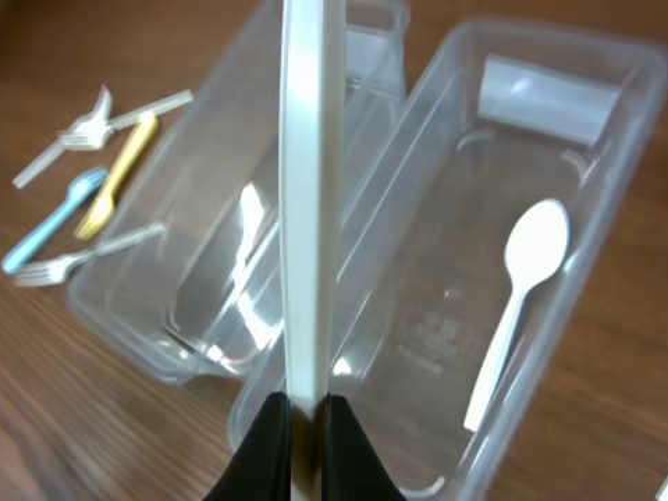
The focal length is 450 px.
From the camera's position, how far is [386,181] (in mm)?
384

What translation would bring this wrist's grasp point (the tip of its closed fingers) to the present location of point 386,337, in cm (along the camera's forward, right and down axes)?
(25.0, 4.5, 3.1)

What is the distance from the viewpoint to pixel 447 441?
1.012ft

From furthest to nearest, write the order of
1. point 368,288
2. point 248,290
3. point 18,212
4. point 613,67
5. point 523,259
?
point 18,212 → point 248,290 → point 368,288 → point 523,259 → point 613,67

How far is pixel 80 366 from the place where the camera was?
40.7cm

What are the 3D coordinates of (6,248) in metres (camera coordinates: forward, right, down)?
(0.491, -0.376, -0.003)

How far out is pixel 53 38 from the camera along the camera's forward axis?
62.5 cm

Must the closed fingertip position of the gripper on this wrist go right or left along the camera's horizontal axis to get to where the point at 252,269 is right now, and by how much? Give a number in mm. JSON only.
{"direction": "left", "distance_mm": 66}

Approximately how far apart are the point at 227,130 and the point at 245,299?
190 mm

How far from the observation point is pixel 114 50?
0.573 metres

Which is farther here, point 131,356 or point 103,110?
point 103,110

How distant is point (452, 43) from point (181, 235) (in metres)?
0.289

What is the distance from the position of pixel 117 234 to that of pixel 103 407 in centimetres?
17.1

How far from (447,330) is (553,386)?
0.075m

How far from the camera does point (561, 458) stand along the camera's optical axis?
0.955 feet

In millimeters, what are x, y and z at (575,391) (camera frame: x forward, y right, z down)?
(303, 157, 92)

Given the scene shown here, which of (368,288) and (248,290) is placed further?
(248,290)

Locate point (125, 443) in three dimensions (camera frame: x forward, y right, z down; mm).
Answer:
(368, -175, 162)

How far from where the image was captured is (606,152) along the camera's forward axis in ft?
1.122

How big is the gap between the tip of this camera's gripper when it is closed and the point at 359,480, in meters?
0.037

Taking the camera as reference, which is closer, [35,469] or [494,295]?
[494,295]

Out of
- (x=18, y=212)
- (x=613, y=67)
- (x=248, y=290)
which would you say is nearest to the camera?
(x=613, y=67)

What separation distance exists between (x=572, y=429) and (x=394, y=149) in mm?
238

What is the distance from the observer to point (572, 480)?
0.936ft

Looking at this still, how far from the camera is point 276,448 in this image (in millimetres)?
68

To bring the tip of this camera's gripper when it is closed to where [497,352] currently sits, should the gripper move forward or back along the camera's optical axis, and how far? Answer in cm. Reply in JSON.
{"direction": "forward", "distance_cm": 22.2}

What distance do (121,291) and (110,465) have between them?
0.154 m
